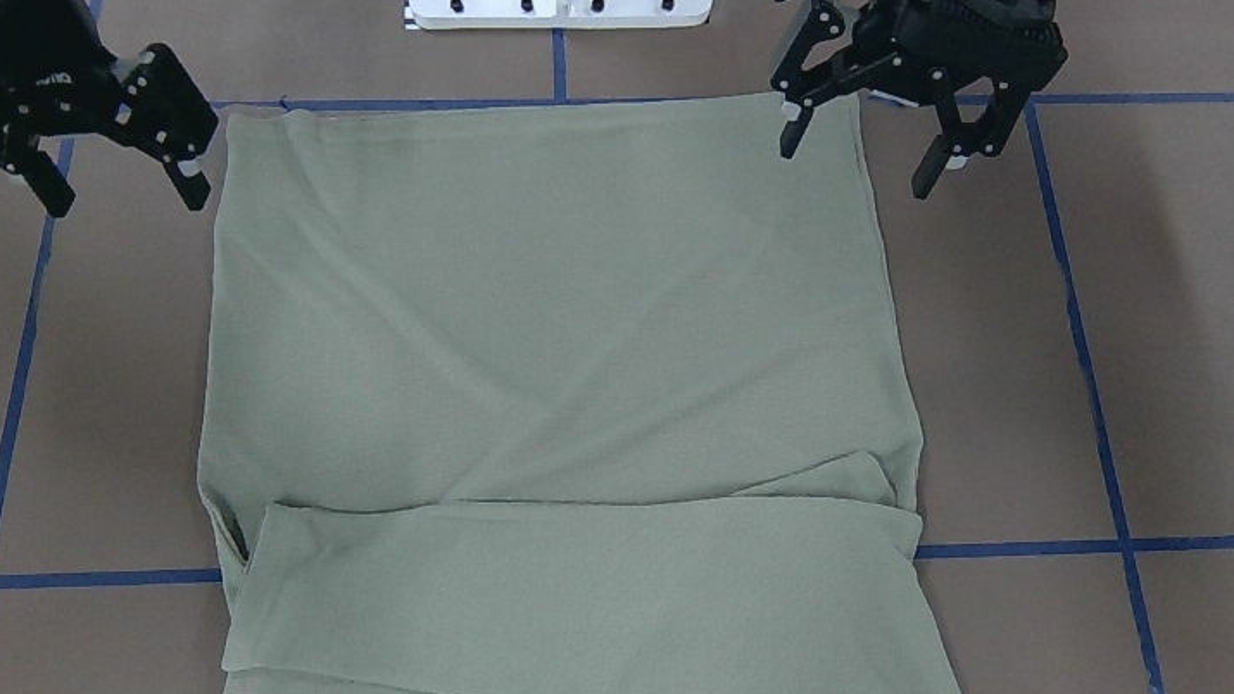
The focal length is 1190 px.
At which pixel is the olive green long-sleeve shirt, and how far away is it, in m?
(584, 649), 0.800 m
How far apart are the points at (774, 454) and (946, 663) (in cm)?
19.1
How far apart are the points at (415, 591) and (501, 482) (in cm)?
9.6
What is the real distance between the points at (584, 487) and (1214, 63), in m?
0.685
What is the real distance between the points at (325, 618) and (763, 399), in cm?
34.7
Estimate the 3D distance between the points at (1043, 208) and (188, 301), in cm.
68.1
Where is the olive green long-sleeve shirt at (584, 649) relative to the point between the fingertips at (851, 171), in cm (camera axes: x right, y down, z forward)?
-17.3, 31.4, 3.6
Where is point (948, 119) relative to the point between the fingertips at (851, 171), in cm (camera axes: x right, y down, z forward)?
4.9, -2.1, -5.2
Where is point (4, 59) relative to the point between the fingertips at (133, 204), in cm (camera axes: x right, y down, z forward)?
-1.0, -5.2, -12.7
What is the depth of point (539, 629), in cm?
80.7
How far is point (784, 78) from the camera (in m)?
0.706
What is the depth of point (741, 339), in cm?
90.9
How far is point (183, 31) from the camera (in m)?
1.012
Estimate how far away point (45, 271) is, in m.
0.914
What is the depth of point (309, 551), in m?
0.810
